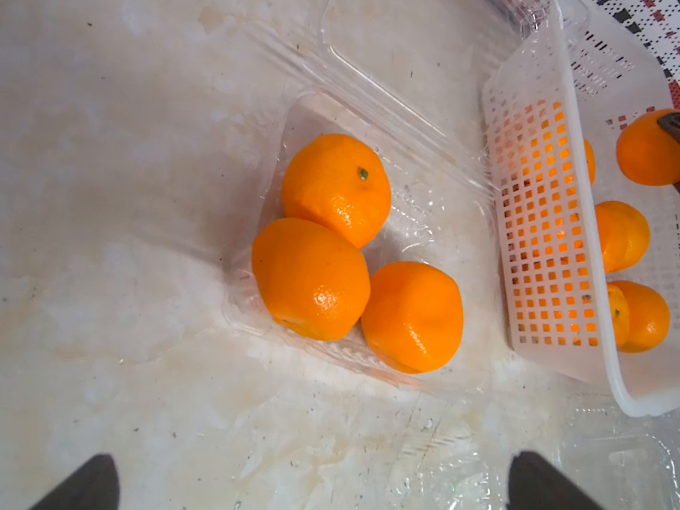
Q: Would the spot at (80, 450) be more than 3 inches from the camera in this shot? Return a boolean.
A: True
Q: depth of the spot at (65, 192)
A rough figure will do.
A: ~20 centimetres.
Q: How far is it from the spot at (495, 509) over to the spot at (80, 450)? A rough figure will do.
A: ~34 centimetres.
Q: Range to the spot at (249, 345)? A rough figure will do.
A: ~25 centimetres.
